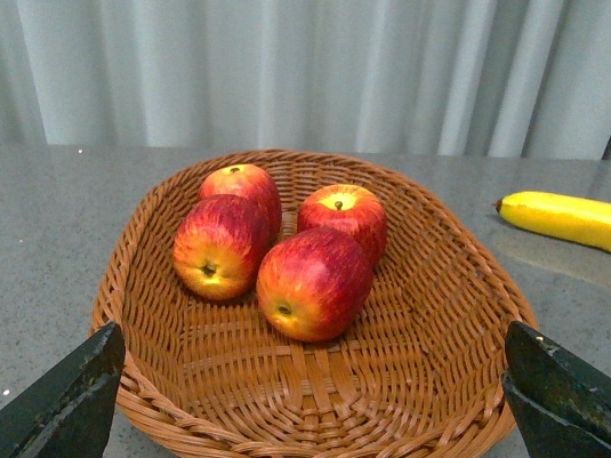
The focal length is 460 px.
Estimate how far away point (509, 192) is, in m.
0.543
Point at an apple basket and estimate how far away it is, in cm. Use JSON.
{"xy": [382, 409], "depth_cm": 25.0}
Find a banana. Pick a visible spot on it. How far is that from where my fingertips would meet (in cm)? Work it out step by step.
Where the fingertips would meet: at (305, 330), depth ≈ 10.2 cm
Banana: at (579, 221), depth ≈ 42.4 cm
Forward = object depth - fingertip depth = 42.4 - 10.2 = 32.2 cm
Right of the fingertips ≈ 28.6 cm
Down from the fingertips ≈ -3.4 cm
Distance = √(forward² + right² + down²) = √(32.2² + 28.6² + (-3.4)²) = 43.2 cm
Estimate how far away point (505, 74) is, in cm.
62.1
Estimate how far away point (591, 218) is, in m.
0.420
